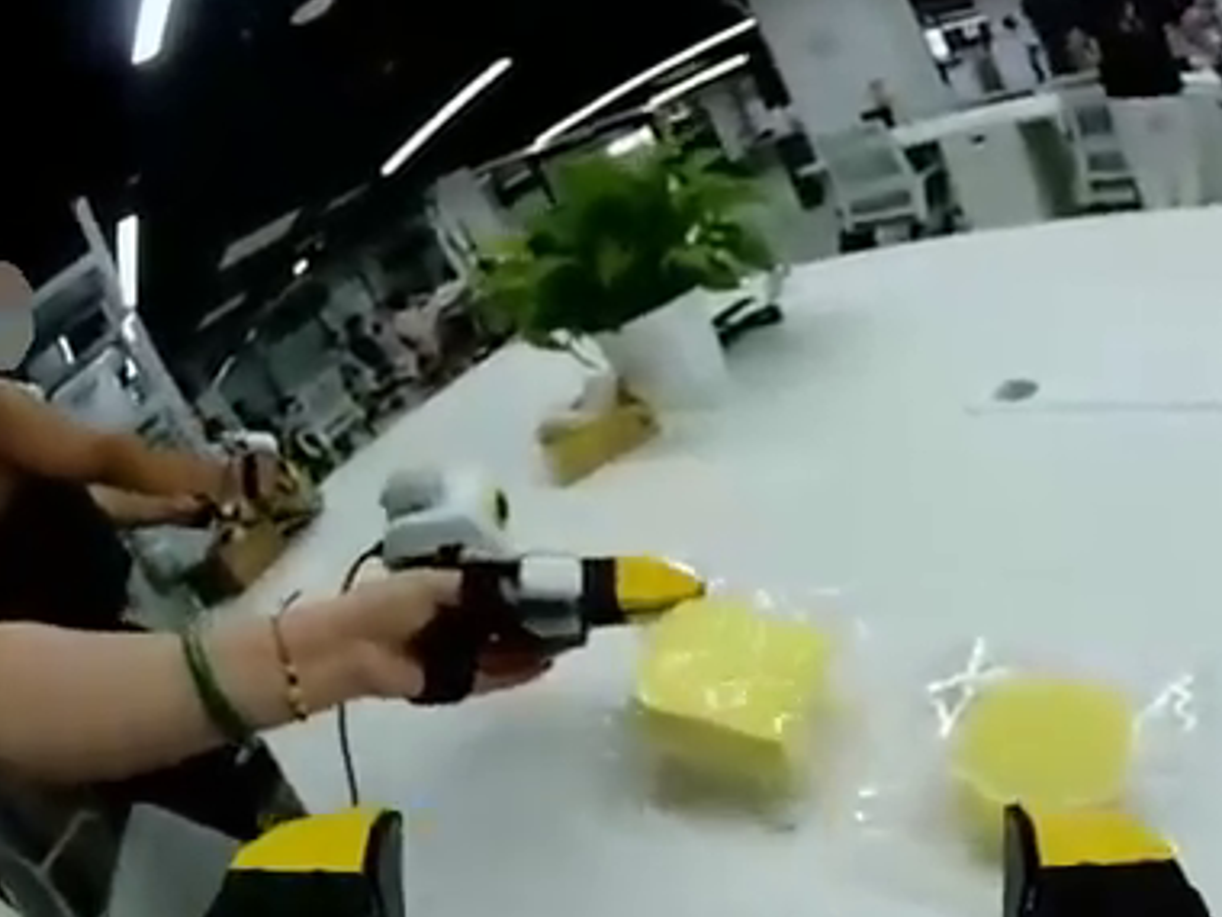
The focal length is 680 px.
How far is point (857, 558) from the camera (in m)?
0.452
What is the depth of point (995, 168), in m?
2.558
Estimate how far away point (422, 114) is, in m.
4.367
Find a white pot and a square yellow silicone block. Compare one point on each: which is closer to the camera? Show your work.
White pot: pixel (670, 355), depth ≈ 79.5 cm
Square yellow silicone block: pixel (734, 677), depth ≈ 33.7 cm
Compare the depths: 33.7 < 79.5
Closer to the camera: square yellow silicone block
